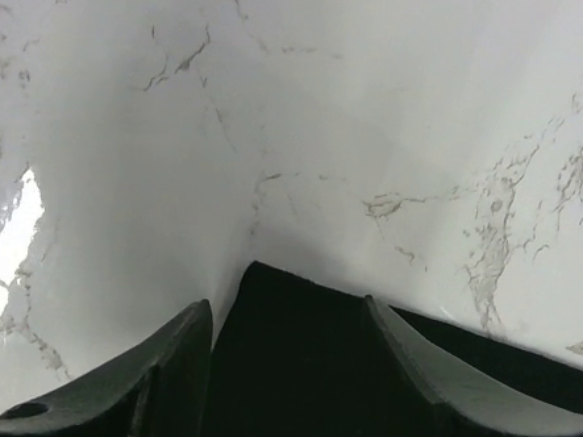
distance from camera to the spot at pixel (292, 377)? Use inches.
The depth is 6.4 in.
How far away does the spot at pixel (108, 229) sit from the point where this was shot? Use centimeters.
That's 13.9 cm.
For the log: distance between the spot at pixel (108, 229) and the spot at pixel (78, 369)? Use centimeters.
It's about 4.2 cm.
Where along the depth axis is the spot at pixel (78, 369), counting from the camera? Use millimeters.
144 mm, roughly.
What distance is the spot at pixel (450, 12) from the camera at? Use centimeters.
It's roughly 15.5 cm from the lens.
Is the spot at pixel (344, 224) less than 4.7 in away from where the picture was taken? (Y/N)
N.
